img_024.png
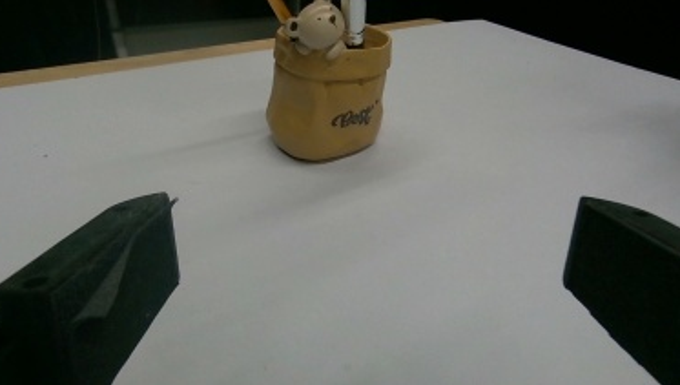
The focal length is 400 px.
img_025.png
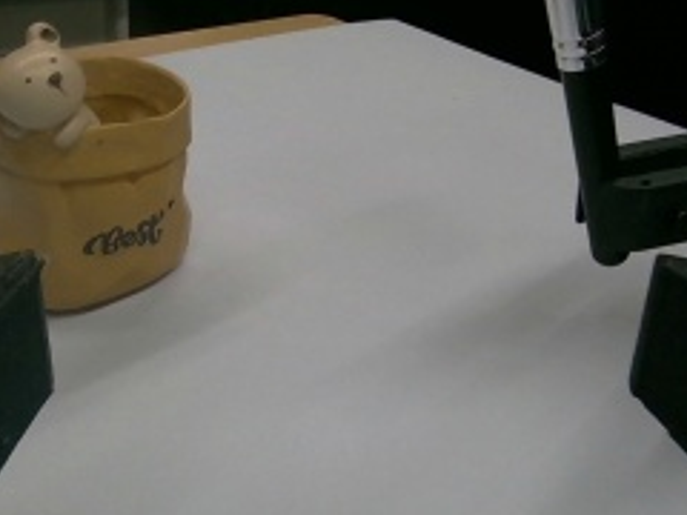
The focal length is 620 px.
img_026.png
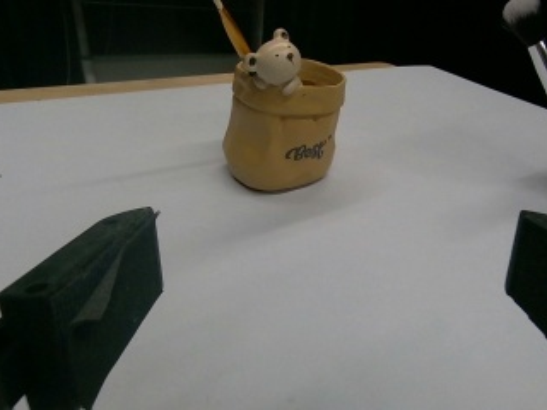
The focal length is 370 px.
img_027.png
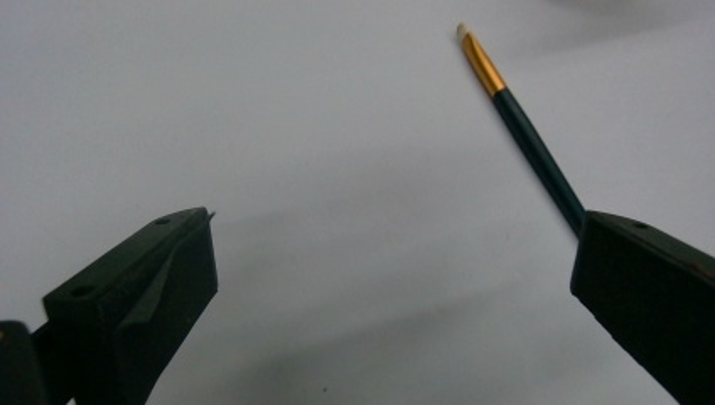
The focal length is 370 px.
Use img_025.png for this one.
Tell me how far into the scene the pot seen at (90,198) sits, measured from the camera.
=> The pot seen at (90,198) sits 20.7 cm from the camera.
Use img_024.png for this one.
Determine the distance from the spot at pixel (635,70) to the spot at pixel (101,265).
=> distance from the spot at pixel (635,70) to the spot at pixel (101,265) is roughly 62.3 cm
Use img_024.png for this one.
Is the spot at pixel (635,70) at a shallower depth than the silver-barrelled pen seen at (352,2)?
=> no
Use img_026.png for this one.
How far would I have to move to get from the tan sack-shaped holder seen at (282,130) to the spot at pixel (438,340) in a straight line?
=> A straight line from the tan sack-shaped holder seen at (282,130) to the spot at pixel (438,340) would be 15.1 cm long.
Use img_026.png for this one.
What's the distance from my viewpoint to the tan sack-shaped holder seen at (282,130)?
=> The tan sack-shaped holder seen at (282,130) has a depth from the camera of 24.0 cm.
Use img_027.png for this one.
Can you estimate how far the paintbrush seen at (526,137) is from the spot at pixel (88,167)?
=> The direct distance between the spot at pixel (88,167) and the paintbrush seen at (526,137) works out to 17.3 cm.
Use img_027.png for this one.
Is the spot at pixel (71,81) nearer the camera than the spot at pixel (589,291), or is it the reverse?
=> Comparing the spot at pixel (71,81) with the spot at pixel (589,291), the nearer to the camera is the spot at pixel (589,291).
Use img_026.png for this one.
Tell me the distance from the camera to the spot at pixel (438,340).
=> The depth at the spot at pixel (438,340) is 17.5 cm.
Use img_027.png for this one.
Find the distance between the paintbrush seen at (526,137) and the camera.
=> By my estimate, the paintbrush seen at (526,137) is 15.2 cm from the camera.
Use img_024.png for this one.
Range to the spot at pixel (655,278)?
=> The spot at pixel (655,278) appears at a camera distance of 7.2 cm.
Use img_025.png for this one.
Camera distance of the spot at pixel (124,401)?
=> The estimated depth of the spot at pixel (124,401) from the camera is 20.4 cm.
